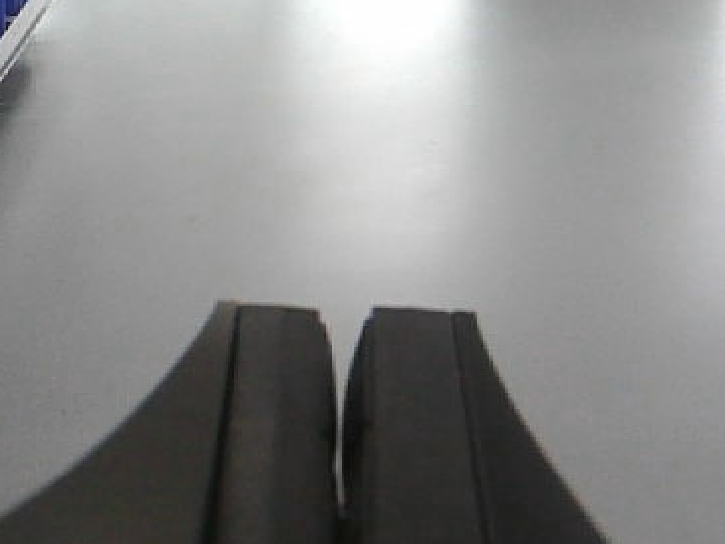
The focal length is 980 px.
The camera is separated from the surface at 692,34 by 257.4 cm.
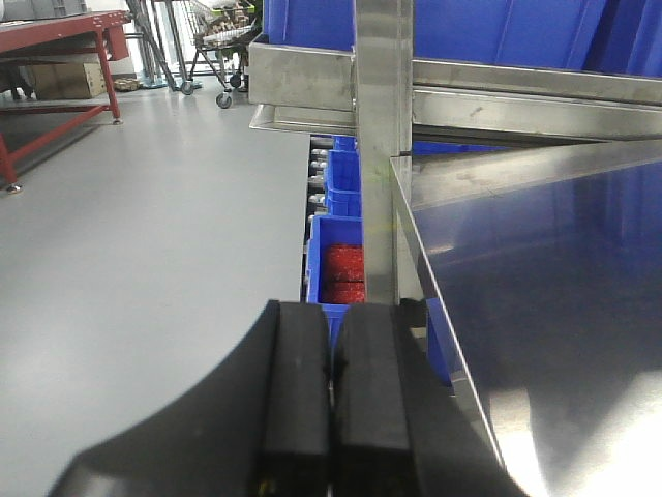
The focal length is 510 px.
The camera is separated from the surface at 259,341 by 10.0 cm.
